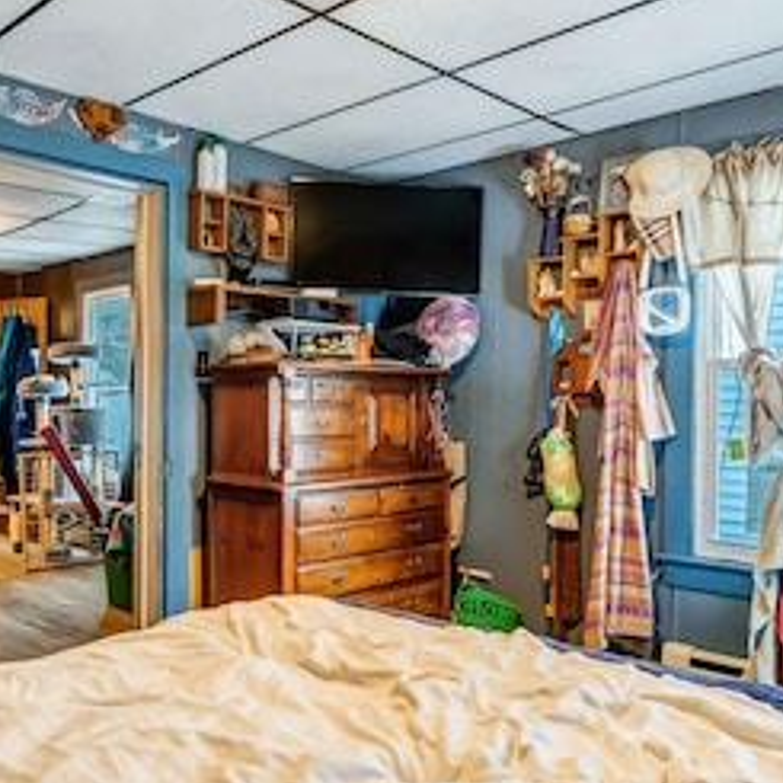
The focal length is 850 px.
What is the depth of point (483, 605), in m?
4.04
